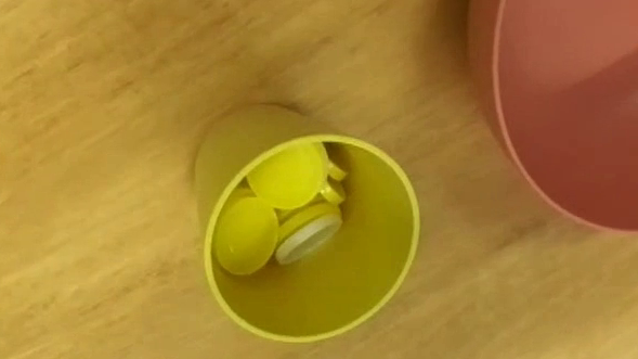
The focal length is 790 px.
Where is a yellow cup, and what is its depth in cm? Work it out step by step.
Location: (310, 298)
Endpoints: (204, 232), (417, 208)
Size in pixels = √((417 − 204)² + (232 − 208)²) = 214 px
Real size ≈ 7.8 cm
Depth = focal length × real size ÷ size in pixels = 790 × 7.8 ÷ 214 = 28.8 cm
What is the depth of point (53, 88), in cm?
31.4
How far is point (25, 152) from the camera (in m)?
0.323
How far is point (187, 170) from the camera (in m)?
0.341
